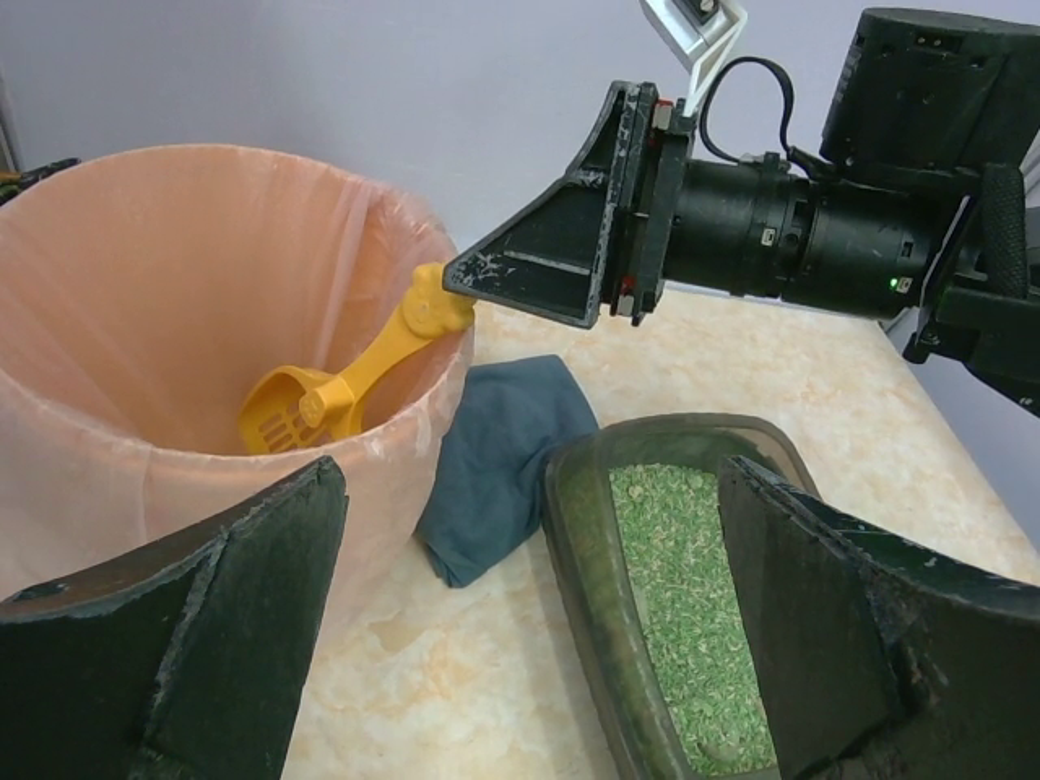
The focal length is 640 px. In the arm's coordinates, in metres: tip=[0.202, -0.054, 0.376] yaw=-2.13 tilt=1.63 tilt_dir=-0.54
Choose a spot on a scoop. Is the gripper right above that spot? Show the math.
Scoop: pixel (298, 407)
Spot straight below the gripper: below the picture
Offset right in the picture ≈ -0.092 m
Offset up in the picture ≈ 0.172 m
Picture right, in the arm's axes = (cos(yaw), sin(yaw)) = (cos(-2.13), sin(-2.13)) = (-0.531, -0.848)
Picture up, in the arm's axes = (-sin(yaw), cos(yaw)) = (0.848, -0.531)
Move = offset right × picture right + offset up × picture up = -0.092 × (-0.531, -0.848) + 0.172 × (0.848, -0.531) = (0.195, -0.013) m
Goal = tip + move = (0.202, -0.054) + (0.195, -0.013) = (0.397, -0.067) m
Distance to move = √(0.195² + (-0.013)²) = 0.195 m
Lined up (within 0.02 m)? 0.195 ≥ 0.02, so no
